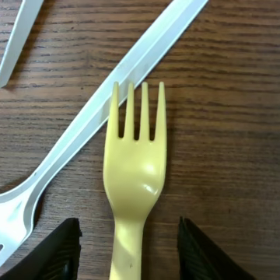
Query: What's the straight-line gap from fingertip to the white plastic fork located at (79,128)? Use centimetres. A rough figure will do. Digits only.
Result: 4
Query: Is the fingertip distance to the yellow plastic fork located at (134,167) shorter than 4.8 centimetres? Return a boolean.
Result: True
